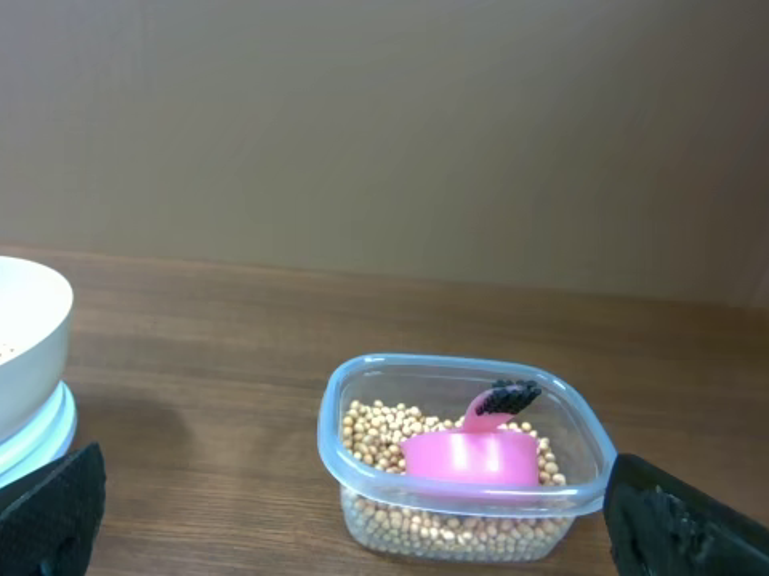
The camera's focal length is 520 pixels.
I need the distance between the fingertips and the pink plastic scoop.
18.1 centimeters
